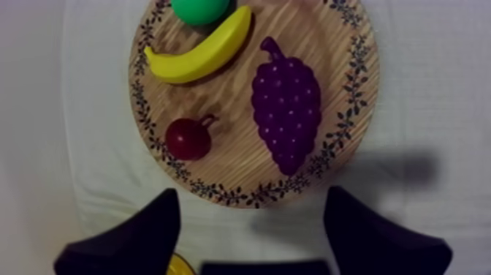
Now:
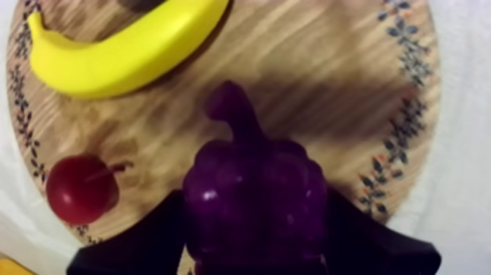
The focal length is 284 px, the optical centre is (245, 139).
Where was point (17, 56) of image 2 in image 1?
[136, 75]
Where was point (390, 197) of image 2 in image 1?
[366, 94]
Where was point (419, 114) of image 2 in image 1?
[362, 42]
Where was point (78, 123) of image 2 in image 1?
[182, 104]
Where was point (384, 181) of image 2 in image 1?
[358, 85]
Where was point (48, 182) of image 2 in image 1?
[167, 131]
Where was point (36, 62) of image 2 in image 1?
[156, 68]
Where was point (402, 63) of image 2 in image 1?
[343, 19]
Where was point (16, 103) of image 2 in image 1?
[137, 103]
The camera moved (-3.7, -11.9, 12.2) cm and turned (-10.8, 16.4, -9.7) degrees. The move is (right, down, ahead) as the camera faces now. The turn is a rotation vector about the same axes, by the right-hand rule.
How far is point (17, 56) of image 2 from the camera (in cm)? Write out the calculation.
In image 1: (136, 75)
Lens distortion: too large to triangulate
Estimated depth ≈ 17.2 cm
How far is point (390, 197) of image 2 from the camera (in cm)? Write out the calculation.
In image 1: (366, 94)
Lens distortion: too large to triangulate
Estimated depth ≈ 15.9 cm
